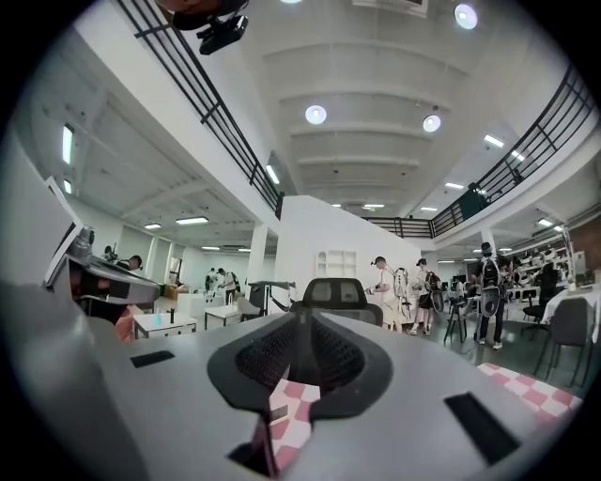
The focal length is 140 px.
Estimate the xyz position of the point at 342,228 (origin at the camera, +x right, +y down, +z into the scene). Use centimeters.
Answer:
(108.4, -35.1, 387.4)

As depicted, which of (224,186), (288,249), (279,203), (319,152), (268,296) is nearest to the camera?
(224,186)

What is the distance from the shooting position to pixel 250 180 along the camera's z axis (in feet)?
9.568

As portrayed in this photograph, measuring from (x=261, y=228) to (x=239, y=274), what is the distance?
3.595 meters

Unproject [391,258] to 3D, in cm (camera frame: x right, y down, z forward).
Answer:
(237.7, 47.4, 348.9)

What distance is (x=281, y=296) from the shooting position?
2.474 metres

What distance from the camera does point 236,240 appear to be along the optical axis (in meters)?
5.749

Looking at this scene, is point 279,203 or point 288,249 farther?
point 279,203

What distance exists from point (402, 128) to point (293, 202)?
510.2cm

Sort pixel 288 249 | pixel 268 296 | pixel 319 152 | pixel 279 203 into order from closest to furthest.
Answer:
pixel 268 296 → pixel 288 249 → pixel 279 203 → pixel 319 152

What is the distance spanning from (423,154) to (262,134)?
6.759 meters

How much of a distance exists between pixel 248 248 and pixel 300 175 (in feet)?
14.102

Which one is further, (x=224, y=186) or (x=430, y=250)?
(x=430, y=250)

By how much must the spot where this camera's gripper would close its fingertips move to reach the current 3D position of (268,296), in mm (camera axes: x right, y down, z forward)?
(-618, 923, 2282)

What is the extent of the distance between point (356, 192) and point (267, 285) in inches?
293.83

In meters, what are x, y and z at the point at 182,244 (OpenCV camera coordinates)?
(-6.054, 0.169, 5.877)

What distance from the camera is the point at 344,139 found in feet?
16.062

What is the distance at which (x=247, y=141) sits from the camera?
2.850 meters

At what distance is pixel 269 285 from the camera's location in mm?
2447

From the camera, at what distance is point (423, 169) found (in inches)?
203.93

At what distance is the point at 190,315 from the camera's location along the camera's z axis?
3408 mm

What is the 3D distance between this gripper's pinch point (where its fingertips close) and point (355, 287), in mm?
766

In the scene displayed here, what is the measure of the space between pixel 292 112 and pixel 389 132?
372.4cm

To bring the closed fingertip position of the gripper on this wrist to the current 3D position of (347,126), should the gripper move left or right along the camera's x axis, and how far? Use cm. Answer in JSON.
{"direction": "right", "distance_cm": 166.0}

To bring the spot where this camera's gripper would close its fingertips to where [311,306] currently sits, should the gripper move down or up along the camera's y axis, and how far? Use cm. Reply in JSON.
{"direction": "down", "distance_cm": 33.8}

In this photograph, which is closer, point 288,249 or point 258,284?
point 258,284

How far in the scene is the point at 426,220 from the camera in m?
5.097
